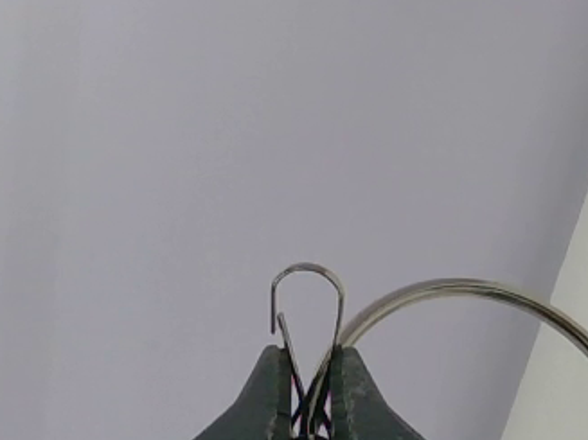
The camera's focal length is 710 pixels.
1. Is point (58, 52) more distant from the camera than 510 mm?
Yes
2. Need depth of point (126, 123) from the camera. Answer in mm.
708 mm, roughly.
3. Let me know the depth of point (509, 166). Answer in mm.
Close to 693 mm.
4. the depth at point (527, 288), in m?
Somewhere near 0.727 m.
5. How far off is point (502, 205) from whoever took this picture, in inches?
Close to 27.7 in.
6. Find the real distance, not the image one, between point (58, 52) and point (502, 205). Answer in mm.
458 mm or so.
